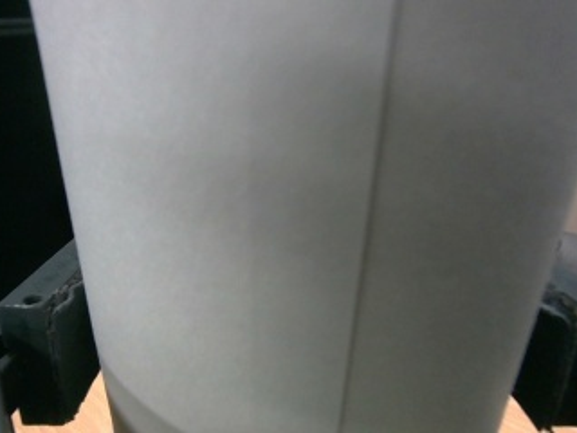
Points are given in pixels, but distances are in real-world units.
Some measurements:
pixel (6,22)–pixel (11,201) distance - 19.7 inches
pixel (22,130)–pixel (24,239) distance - 13.3 inches
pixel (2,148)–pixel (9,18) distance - 13.8 inches
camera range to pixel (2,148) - 41.4 inches
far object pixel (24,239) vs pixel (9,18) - pixel (24,239)
